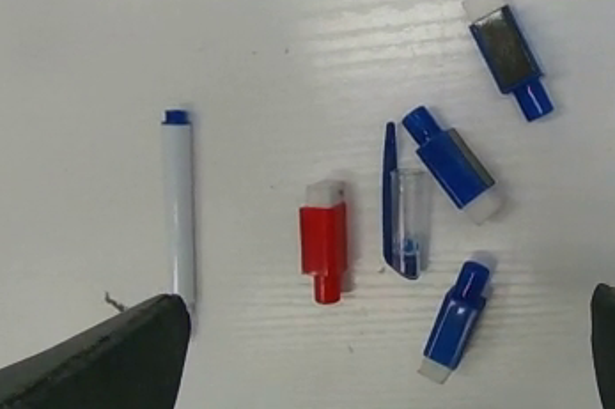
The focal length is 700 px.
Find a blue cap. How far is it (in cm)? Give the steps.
Pixel: (461, 310)
Opposite edges: (438, 362), (480, 264)
Apparent size = √((480 - 438)² + (362 - 264)²) = 107 px
Real size ≈ 3.5 cm
Distance from the camera = focal length · real size / apparent size = 700 · 3.5 / 107 = 22.9 cm
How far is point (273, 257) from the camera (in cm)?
25.0
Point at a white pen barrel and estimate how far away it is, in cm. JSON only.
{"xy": [178, 124], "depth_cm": 25.0}
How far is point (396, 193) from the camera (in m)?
0.227
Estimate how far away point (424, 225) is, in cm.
22.9
